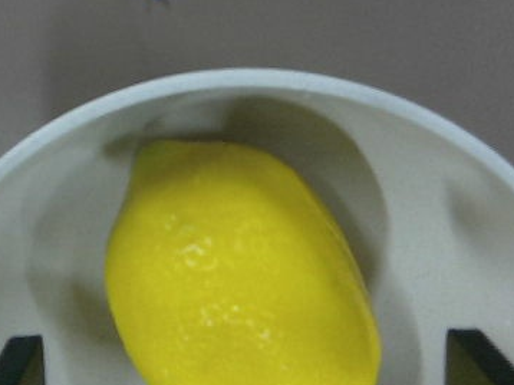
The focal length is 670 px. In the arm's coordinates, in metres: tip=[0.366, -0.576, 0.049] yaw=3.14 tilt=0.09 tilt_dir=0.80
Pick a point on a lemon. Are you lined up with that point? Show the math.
Lemon: at (240, 295)
Spot straight below the gripper: (240, 348)
Error right in the image ~ 0.000 m
Error up in the image ~ 0.019 m
Image right, in the arm's axes = (cos(yaw), sin(yaw)) = (cos(3.14), sin(3.14)) = (-1.000, 0.002)
Image up, in the arm's axes = (-sin(yaw), cos(yaw)) = (-0.002, -1.000)
Move = error right * image right + error up * image up = 0.000 * (-1.000, 0.002) + 0.019 * (-0.002, -1.000) = (0.000, -0.019) m
Goal = tip + move = (0.366, -0.576) + (0.000, -0.019) = (0.366, -0.595) m
Length of the move = sqrt(0.000**2 + (-0.019)**2) = 0.019 m
Lined up (within 0.02 m)? 0.019 < 0.02, so yes
